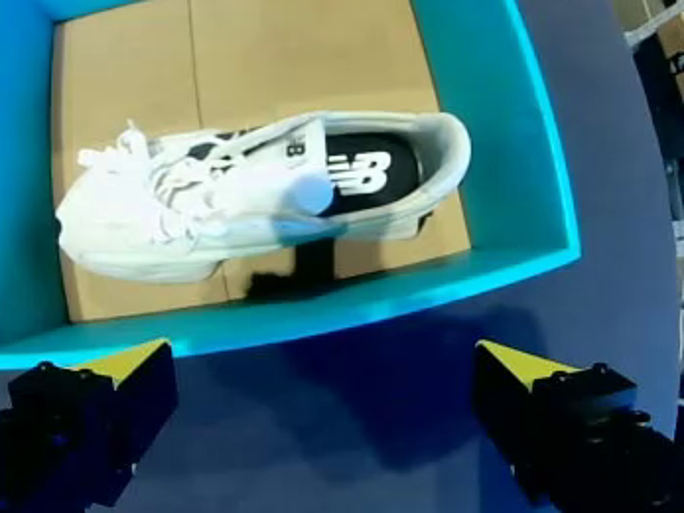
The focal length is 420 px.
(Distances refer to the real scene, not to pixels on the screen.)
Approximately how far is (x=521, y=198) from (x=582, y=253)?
0.579 feet

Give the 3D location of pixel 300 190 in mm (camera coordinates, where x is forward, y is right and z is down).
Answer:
(215, -22, -35)

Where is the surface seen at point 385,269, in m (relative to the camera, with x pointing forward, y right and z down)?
(0.343, 0.036, 0.011)

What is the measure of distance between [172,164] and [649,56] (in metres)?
1.54

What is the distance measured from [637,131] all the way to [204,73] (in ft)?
1.61

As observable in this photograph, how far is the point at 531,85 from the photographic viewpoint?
22.2 cm

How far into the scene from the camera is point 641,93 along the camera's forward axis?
1.319ft

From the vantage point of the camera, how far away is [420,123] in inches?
9.49

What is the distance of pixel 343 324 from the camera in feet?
0.66

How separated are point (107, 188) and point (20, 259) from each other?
96mm

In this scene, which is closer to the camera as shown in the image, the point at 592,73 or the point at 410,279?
the point at 410,279

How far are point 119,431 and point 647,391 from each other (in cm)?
56.5

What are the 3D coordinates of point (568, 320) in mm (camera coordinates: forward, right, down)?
(379, 231, 72)

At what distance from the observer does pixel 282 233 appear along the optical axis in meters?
0.22

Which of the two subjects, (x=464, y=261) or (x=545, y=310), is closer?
(x=464, y=261)

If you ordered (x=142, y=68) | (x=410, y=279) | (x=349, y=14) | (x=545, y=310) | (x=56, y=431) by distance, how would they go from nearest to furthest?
(x=56, y=431)
(x=410, y=279)
(x=142, y=68)
(x=349, y=14)
(x=545, y=310)

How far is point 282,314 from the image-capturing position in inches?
8.80

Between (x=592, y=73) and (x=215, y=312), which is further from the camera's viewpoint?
(x=592, y=73)

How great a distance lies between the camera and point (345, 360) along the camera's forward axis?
1.121ft

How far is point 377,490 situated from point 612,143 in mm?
441

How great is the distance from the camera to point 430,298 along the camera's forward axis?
0.21 metres

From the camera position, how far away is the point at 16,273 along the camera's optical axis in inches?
9.06

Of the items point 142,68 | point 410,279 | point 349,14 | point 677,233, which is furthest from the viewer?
point 677,233
